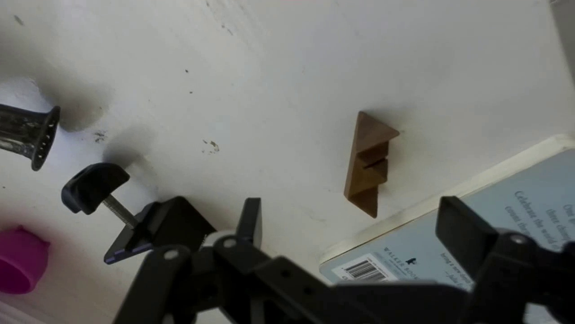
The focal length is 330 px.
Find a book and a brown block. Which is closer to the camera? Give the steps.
Book: pixel (534, 216), depth ≈ 21.4 cm
Brown block: pixel (363, 175), depth ≈ 18.7 cm
Depths: 18.7 < 21.4
Closer to the camera: brown block
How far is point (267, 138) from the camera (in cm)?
20.9
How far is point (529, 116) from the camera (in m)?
0.178
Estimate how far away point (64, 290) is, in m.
0.363
